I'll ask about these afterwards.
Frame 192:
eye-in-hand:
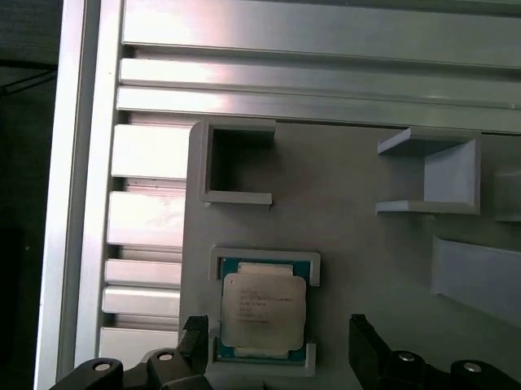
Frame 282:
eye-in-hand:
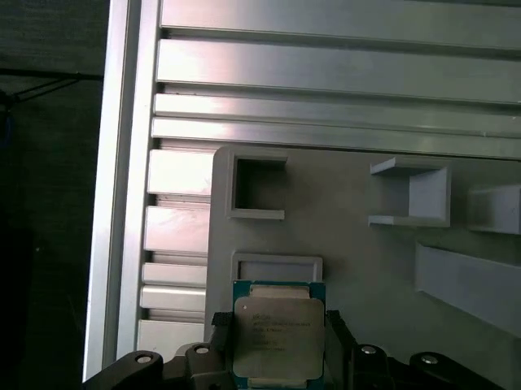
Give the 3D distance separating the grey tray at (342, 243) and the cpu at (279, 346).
About 9.2cm
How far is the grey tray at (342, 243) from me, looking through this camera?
About 21.9cm
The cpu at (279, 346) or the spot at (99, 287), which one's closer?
The cpu at (279, 346)
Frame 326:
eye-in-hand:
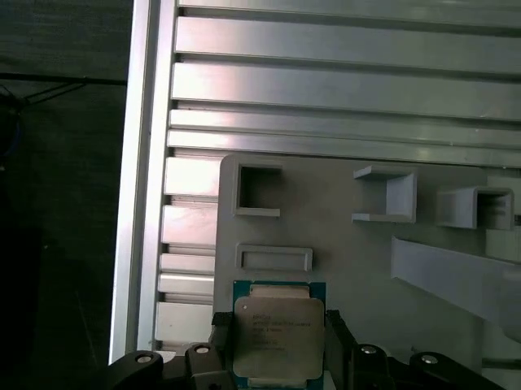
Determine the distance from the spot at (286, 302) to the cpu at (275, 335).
About 1.6cm
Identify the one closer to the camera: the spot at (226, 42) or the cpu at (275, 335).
The cpu at (275, 335)
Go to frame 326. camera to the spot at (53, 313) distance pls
About 109.3cm
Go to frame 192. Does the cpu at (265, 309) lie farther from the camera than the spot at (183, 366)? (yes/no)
Yes
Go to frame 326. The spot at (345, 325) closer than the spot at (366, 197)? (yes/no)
Yes
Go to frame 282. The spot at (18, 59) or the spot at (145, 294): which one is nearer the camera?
The spot at (145, 294)
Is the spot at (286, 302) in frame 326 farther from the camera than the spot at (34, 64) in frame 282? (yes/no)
No
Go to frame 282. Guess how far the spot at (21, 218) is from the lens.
About 107.0cm
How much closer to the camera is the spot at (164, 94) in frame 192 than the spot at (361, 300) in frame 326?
6.6cm
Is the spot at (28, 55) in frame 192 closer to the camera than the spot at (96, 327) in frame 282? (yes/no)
No
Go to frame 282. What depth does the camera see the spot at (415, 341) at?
About 21.7cm
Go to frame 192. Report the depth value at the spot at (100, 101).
About 19.1cm
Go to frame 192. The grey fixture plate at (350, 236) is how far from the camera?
About 18.2cm
